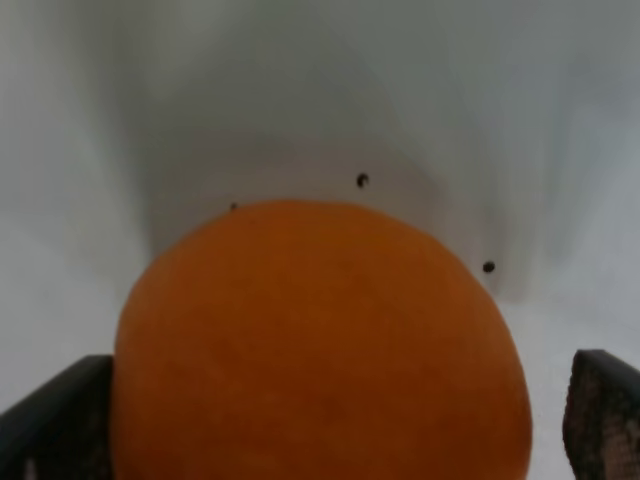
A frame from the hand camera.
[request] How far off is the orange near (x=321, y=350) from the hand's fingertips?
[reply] 22 mm
